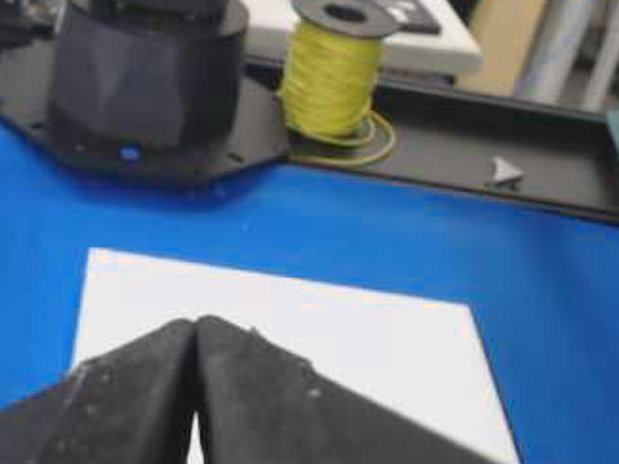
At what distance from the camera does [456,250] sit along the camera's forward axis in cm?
75.5

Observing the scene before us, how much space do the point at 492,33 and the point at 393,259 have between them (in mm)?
1970

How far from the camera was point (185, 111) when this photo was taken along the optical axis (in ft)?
2.336

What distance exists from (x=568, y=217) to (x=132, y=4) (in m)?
0.325

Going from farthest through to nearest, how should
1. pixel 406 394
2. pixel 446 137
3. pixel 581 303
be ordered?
pixel 446 137
pixel 581 303
pixel 406 394

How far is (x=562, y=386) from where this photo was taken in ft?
2.146

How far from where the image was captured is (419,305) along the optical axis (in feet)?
2.241

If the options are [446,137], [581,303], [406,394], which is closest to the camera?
[406,394]

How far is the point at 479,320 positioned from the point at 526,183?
0.646 feet

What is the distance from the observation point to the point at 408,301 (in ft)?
2.252

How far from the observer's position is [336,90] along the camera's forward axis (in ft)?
2.624

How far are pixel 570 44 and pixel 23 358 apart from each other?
91.12 inches

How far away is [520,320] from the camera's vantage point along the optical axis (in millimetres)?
701

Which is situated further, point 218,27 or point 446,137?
point 446,137

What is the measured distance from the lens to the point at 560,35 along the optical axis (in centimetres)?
271.1

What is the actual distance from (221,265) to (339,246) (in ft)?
0.266

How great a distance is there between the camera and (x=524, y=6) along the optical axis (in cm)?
261.0

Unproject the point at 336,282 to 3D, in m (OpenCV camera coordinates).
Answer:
(0.015, 0.028, 0.690)

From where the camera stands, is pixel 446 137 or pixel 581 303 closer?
pixel 581 303

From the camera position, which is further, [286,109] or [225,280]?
[286,109]

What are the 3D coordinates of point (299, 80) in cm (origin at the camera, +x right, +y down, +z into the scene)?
(-0.6, -9.7, 80.7)

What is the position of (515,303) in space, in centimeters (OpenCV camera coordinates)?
(11.7, 4.1, 71.6)
